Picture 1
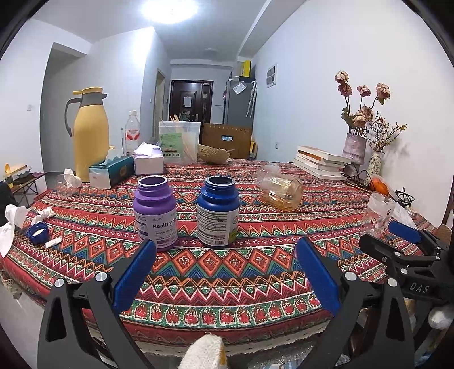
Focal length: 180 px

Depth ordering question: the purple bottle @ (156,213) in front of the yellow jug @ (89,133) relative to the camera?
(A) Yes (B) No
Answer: A
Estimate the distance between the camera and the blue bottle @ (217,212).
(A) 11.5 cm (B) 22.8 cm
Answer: B
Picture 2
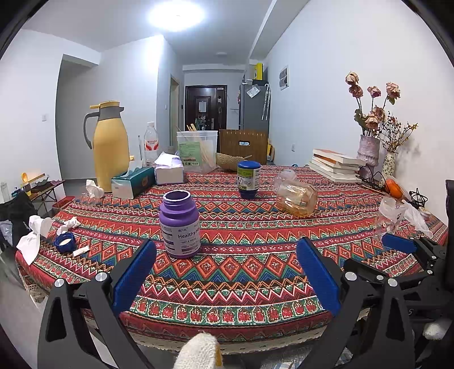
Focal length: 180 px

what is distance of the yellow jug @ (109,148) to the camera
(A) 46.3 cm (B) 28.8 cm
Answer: A
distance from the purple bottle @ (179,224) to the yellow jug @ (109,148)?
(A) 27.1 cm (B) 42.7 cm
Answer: B
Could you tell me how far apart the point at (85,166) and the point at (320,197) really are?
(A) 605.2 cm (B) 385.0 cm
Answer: B
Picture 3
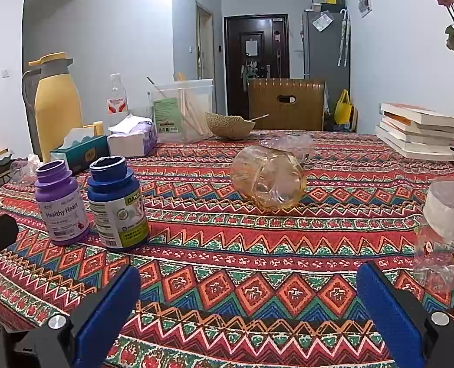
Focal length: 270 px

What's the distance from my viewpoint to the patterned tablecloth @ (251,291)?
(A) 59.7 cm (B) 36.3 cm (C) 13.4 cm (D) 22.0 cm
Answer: D
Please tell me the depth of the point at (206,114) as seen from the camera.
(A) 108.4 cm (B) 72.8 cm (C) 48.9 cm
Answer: B
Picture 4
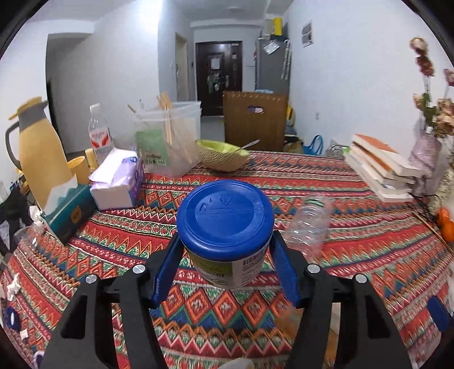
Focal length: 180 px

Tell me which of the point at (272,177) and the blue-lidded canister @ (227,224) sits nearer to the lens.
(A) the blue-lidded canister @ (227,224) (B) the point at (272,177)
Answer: A
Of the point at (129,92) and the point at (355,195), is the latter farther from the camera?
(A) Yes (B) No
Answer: B
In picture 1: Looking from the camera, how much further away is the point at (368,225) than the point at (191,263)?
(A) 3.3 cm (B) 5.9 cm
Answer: B
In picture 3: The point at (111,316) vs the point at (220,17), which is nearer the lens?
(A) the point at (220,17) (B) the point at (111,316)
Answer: B
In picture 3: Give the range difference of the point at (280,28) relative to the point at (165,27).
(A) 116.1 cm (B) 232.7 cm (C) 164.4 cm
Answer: C
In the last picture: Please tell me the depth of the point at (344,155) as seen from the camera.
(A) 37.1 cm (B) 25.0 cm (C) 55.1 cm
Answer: C
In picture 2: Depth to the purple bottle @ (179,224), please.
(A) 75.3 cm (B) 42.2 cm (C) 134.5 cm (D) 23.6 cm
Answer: D
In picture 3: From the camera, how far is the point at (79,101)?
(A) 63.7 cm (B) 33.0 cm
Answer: A
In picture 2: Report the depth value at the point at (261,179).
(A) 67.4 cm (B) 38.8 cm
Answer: A
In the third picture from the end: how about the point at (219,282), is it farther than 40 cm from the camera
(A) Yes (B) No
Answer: B
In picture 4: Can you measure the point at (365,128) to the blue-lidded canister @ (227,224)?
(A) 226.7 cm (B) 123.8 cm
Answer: B
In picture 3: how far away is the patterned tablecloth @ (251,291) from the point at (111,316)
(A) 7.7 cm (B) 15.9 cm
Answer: B
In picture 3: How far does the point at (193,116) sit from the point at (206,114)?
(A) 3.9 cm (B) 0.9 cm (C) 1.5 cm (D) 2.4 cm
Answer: A
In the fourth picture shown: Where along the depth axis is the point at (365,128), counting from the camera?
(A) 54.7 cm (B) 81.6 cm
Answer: B
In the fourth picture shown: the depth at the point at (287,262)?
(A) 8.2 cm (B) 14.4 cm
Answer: A
